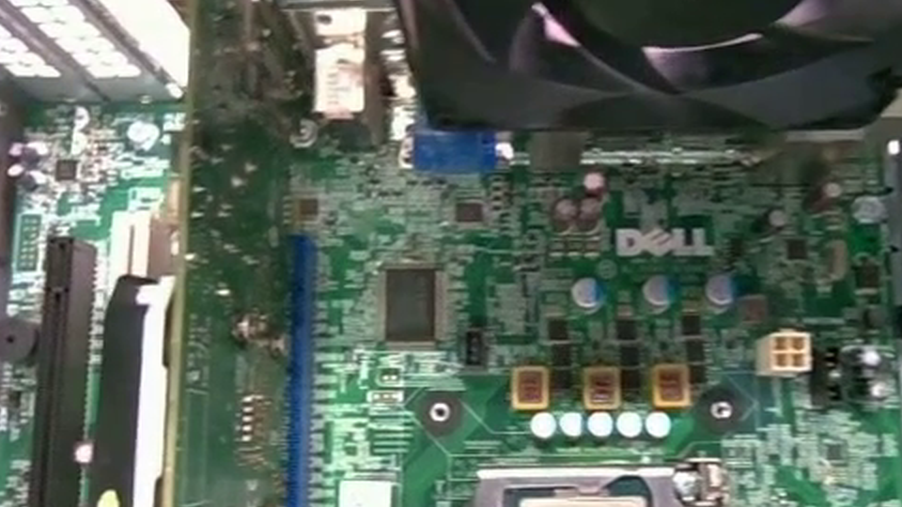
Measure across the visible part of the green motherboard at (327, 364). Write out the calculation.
Actual size ≈ 24.1 cm
Edges: (3, 379), (893, 339)
Apparent size = sqrt((893 - 3)^2 + (379 - 339)^2) = 891 px
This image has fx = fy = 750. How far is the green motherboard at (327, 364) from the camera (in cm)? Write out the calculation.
Depth = focal length * actual size / apparent size = 750 * 24.1 / 891 = 20.3 cm
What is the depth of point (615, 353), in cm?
20.0
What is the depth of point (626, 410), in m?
0.20
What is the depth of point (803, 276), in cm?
20.5
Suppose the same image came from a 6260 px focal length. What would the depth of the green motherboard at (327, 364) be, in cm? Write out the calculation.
Depth = focal length * actual size / apparent size = 6260 * 24.1 / 891 = 169.3 cm
